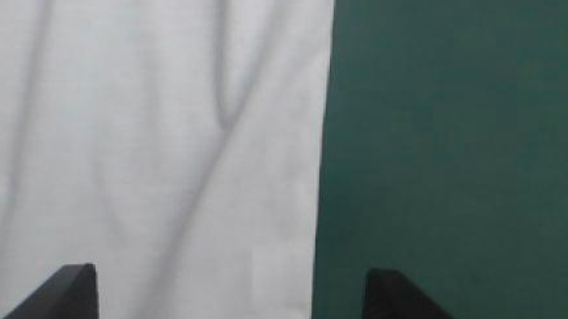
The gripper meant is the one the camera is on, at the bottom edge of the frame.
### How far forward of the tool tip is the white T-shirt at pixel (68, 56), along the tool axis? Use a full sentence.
The forward offset of the white T-shirt from the gripper's fingertips along the approach axis is 0.140 m.

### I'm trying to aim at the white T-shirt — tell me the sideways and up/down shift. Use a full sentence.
In the wrist camera view, aligning the jaws with the white T-shirt takes a move of 0.061 m to the left and 0.017 m up.

